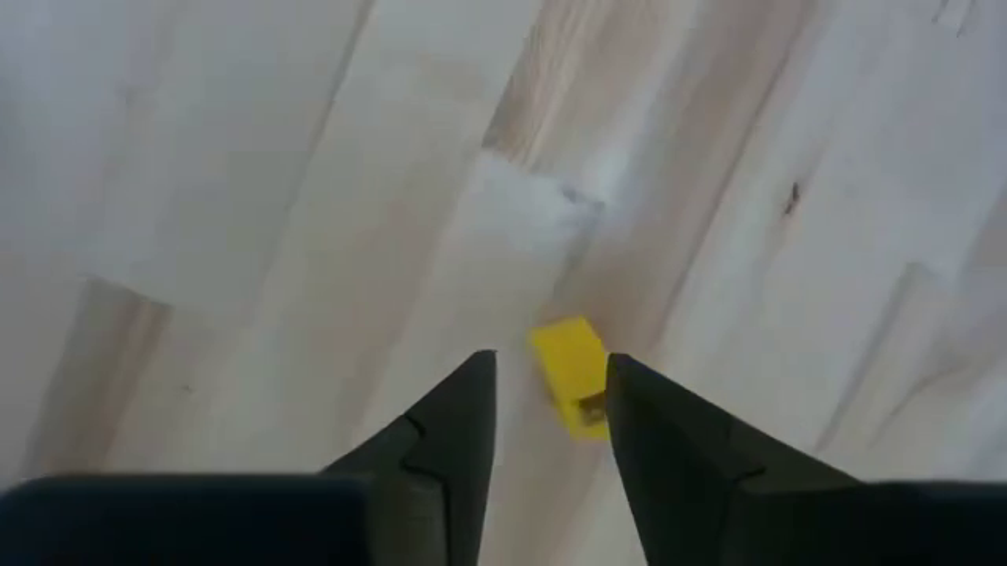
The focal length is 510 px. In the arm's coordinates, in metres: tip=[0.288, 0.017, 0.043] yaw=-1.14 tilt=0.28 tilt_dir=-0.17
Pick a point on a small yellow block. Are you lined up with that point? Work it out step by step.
Small yellow block: at (570, 374)
Spot straight below the gripper: (510, 320)
Error right in the picture ≈ 0.014 m
Error up in the picture ≈ -0.012 m
Picture right, in the arm's axes = (cos(yaw), sin(yaw)) = (cos(-1.14), sin(-1.14)) = (0.418, -0.909)
Picture up, in the arm's axes = (-sin(yaw), cos(yaw)) = (0.909, 0.418)
Move = error right · picture right + error up · picture up = 0.014 · (0.418, -0.909) + (-0.012) · (0.909, 0.418) = (-0.005, -0.018) m
Target = tip + move = (0.288, 0.017) + (-0.005, -0.018) = (0.283, -0.001) m
Length of the move = √((-0.005)² + (-0.018)²) = 0.019 m
Lined up (within 0.02 m)? 0.019 < 0.02, so yes
